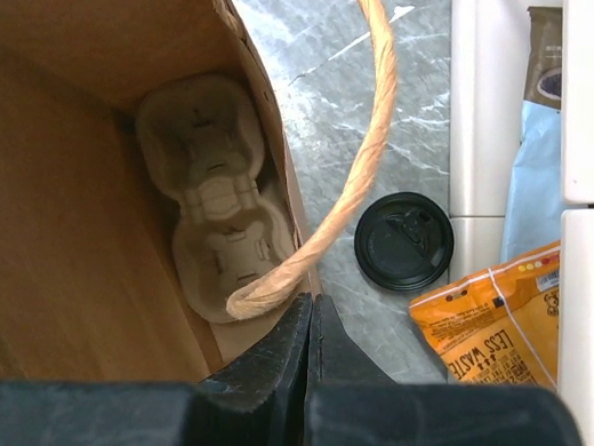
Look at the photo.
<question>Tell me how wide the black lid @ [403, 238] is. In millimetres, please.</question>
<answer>92 mm</answer>
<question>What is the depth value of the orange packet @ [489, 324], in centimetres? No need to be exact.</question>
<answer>40 cm</answer>
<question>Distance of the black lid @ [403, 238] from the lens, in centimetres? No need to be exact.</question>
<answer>43 cm</answer>
